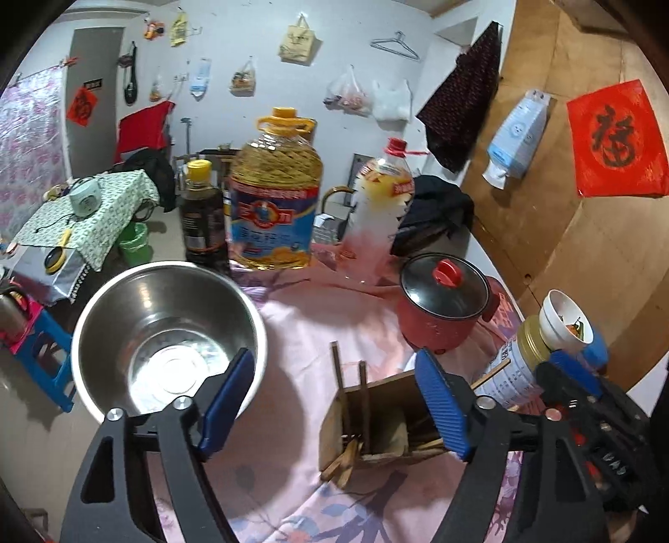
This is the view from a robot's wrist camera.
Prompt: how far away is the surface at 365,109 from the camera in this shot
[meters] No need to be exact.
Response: 1.85

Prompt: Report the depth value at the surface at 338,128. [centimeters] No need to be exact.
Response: 201

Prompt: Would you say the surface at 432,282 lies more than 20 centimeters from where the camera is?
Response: Yes.

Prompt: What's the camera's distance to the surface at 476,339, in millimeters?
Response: 486

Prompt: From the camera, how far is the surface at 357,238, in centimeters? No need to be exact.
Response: 46

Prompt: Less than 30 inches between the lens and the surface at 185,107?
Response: No.

